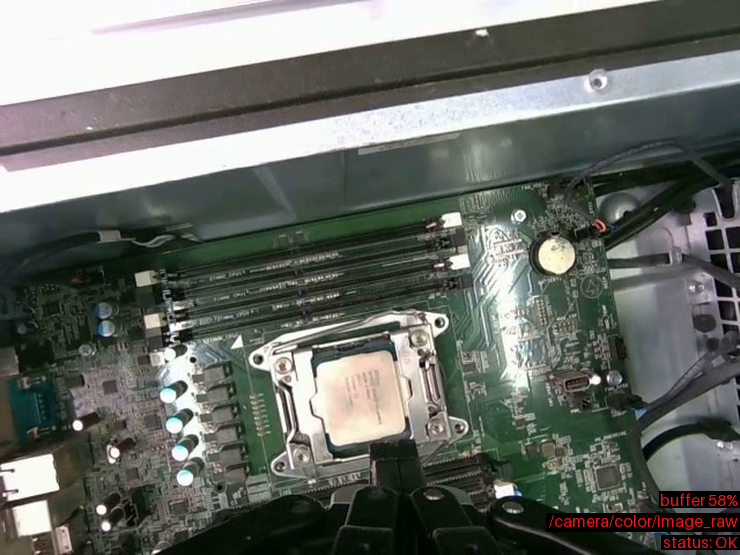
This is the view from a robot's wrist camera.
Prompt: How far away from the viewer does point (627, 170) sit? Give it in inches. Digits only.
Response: 10.2

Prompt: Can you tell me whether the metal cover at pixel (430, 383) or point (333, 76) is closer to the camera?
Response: point (333, 76)

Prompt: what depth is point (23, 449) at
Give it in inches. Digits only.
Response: 8.1

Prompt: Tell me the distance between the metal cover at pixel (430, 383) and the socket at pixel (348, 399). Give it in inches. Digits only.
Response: 1.7

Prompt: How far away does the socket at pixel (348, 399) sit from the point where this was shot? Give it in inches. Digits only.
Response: 8.9

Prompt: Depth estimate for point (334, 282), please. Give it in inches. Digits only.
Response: 9.1

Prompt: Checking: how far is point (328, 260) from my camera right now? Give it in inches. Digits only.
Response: 9.1

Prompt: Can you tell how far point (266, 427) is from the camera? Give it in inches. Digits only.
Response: 9.1

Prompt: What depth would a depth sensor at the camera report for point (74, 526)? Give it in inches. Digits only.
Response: 8.5

